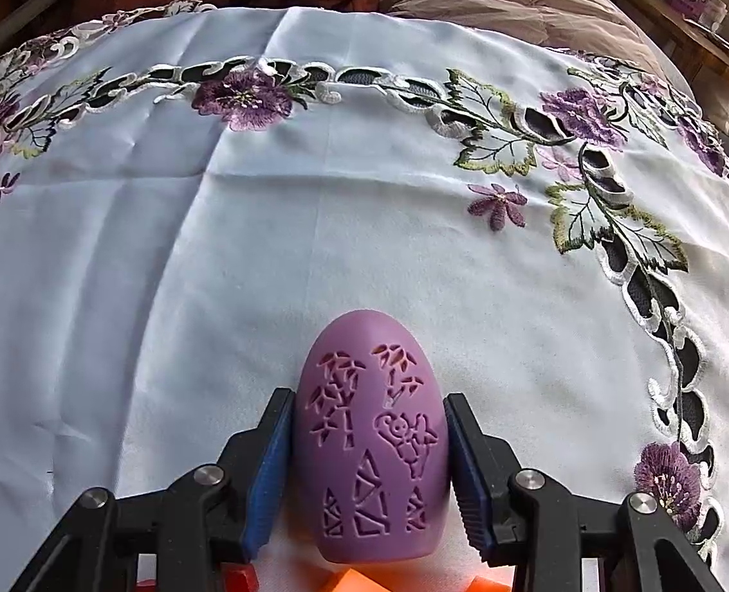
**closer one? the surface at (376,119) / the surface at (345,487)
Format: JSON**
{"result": "surface at (345,487)"}

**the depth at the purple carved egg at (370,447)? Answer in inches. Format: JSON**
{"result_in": 3.5}

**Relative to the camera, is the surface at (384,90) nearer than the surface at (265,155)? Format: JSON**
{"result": false}

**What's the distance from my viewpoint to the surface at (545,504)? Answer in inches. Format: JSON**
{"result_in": 2.5}

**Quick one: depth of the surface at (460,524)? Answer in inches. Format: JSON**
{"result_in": 4.1}

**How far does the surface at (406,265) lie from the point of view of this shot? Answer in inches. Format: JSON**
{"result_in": 5.8}

